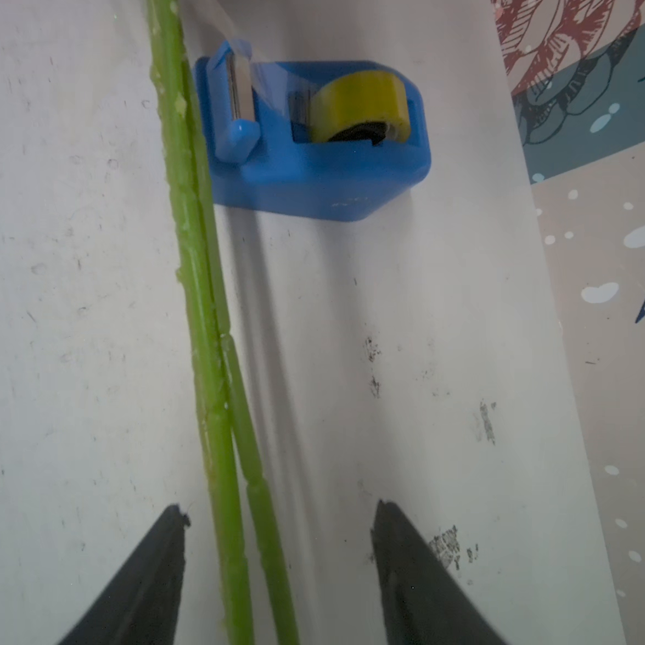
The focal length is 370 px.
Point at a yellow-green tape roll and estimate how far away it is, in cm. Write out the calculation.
Pixel: (357, 108)
Opposite edges: (308, 109), (406, 105)
Size in pixels = sqrt((406 - 308)^2 + (109 - 105)^2) = 98 px
Real size: about 4.2 cm
Depth = focal length * real size / size in pixels = 370 * 4.2 / 98 = 15.9 cm
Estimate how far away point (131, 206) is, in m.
0.15
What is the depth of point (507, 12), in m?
0.38
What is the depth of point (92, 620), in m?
0.06
